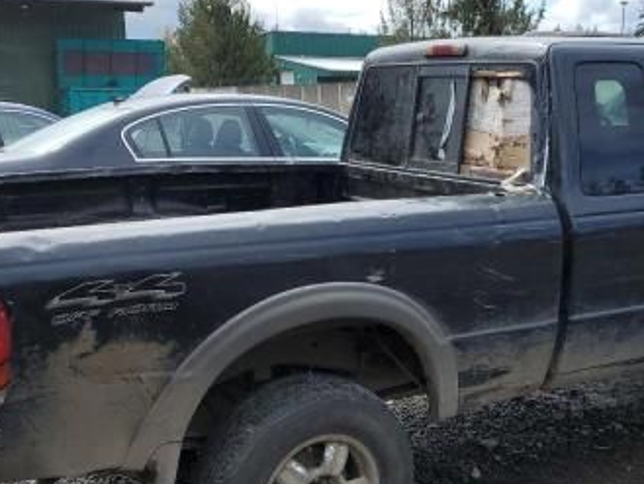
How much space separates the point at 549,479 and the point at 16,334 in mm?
2566

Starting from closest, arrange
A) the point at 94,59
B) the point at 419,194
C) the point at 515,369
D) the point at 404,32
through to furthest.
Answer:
the point at 515,369 → the point at 419,194 → the point at 404,32 → the point at 94,59

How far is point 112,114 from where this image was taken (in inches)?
321

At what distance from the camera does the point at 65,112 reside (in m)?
36.3

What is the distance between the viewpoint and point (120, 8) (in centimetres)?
3754

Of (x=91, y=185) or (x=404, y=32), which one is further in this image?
(x=404, y=32)

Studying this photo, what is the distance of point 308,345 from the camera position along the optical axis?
374 cm

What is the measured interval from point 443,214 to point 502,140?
0.75 metres

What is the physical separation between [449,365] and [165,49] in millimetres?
36428

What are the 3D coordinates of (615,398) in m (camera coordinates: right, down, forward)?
(1.69, 0.90, 5.51)

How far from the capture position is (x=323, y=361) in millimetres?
3779

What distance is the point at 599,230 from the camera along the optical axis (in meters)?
3.93

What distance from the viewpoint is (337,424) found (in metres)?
3.47

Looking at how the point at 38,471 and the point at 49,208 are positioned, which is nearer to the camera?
the point at 38,471

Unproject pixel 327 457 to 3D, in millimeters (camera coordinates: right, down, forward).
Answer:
(20, 771, 3512)

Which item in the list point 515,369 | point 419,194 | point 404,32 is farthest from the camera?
point 404,32

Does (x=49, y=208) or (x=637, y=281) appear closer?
(x=637, y=281)

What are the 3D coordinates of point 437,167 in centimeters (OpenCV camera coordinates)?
(53, -34, 456)

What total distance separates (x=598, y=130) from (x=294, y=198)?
1837 millimetres

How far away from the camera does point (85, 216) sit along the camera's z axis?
16.3ft

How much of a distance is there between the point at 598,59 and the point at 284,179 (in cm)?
187

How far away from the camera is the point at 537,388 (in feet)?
13.3

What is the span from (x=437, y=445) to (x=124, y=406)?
216 centimetres
